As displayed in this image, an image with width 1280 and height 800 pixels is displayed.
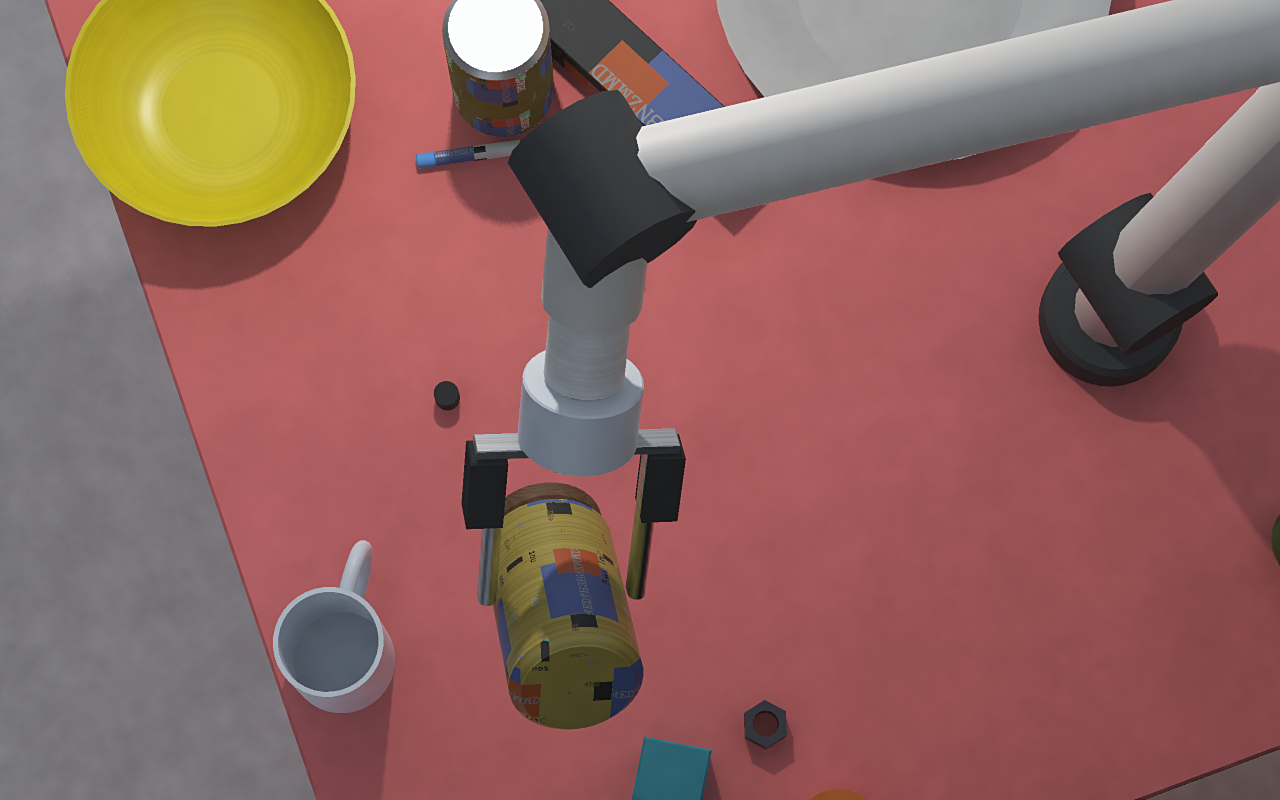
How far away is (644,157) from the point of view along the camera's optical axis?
1.399m

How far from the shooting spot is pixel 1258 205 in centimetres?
157.6

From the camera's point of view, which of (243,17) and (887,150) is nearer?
(887,150)

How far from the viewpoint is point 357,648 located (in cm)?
179.1

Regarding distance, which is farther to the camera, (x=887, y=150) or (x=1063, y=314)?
(x=1063, y=314)

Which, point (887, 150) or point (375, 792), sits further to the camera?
point (375, 792)

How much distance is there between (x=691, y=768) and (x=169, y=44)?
58.4 cm

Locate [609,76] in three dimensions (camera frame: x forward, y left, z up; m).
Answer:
(1.840, 0.020, 0.208)

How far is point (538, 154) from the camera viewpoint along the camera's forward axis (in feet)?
4.599

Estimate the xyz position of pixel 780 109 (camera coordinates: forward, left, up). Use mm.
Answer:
(1401, -69, 142)

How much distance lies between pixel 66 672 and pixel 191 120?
3.152 feet

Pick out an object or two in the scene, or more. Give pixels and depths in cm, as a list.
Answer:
- bowl (209, 103): 186.8 cm
- cap (446, 395): 181.5 cm

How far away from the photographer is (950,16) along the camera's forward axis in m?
1.884

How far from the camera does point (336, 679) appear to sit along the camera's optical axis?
5.863 feet

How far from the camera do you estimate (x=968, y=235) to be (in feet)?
6.088

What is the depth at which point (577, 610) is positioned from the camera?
1538 millimetres

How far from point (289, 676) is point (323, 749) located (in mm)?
96

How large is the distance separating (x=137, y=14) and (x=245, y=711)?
984mm
